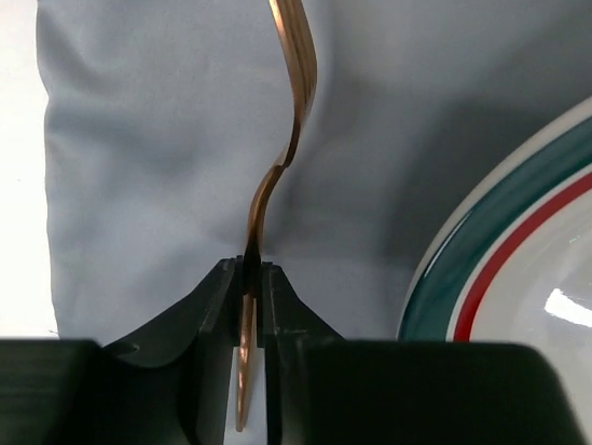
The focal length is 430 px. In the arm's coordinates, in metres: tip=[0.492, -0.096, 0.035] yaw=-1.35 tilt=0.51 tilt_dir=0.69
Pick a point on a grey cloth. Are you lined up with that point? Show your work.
Grey cloth: at (449, 58)
Spot straight below the gripper: (248, 271)
Offset right in the picture ≈ 0.056 m
Offset up in the picture ≈ 0.070 m
Picture right, in the arm's axes = (cos(yaw), sin(yaw)) = (cos(-1.35), sin(-1.35)) = (0.219, -0.976)
Picture up, in the arm's axes = (-sin(yaw), cos(yaw)) = (0.976, 0.219)
Move = offset right × picture right + offset up × picture up = 0.056 × (0.219, -0.976) + 0.070 × (0.976, 0.219) = (0.081, -0.039) m
New position = tip + move = (0.492, -0.096) + (0.081, -0.039) = (0.573, -0.135) m
Length of the move = √(0.081² + (-0.039)²) = 0.090 m
Lined up (within 0.02 m)? 0.090 ≥ 0.02, so no
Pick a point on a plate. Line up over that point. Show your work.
Plate: at (515, 268)
Spot straight below the gripper: (248, 271)
Offset right in the picture ≈ 0.086 m
Offset up in the picture ≈ 0.010 m
Picture right, in the arm's axes = (cos(yaw), sin(yaw)) = (cos(-1.35), sin(-1.35)) = (0.219, -0.976)
Picture up, in the arm's axes = (-sin(yaw), cos(yaw)) = (0.976, 0.219)
Move = offset right × picture right + offset up × picture up = 0.086 × (0.219, -0.976) + 0.010 × (0.976, 0.219) = (0.029, -0.082) m
New position = tip + move = (0.492, -0.096) + (0.029, -0.082) = (0.521, -0.178) m
Length of the move = √(0.029² + (-0.082)²) = 0.087 m
Lined up to begin with (within 0.02 m)? 0.087 ≥ 0.02, so no
